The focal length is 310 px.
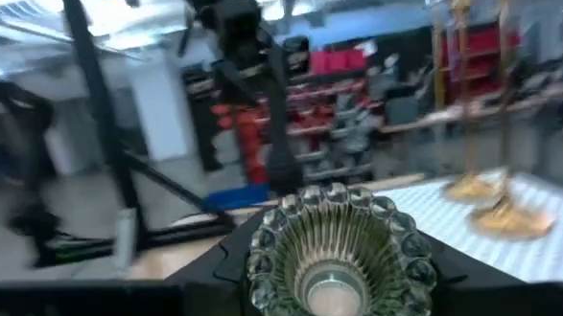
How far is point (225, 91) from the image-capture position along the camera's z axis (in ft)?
1.32

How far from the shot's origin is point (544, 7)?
4.05m

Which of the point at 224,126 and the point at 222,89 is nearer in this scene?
the point at 222,89

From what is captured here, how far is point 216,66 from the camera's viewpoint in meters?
0.39

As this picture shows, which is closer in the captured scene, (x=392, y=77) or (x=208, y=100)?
(x=208, y=100)

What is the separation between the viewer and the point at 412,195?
1.334ft

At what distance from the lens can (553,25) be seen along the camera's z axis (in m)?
4.06

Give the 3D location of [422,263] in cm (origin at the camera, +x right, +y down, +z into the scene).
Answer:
(3.0, 2.2, 6.4)

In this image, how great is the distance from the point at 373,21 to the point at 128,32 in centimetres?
330.9

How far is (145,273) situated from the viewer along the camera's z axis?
62.5 cm

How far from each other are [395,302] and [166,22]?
16.003ft

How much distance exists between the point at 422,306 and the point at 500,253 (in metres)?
0.25

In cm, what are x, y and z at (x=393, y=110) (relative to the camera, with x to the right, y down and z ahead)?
(81.7, -34.5, 223.0)

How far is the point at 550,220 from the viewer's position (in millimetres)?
282

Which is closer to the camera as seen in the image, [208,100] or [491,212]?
[491,212]

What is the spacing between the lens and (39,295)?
35 mm

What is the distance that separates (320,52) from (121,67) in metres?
3.37
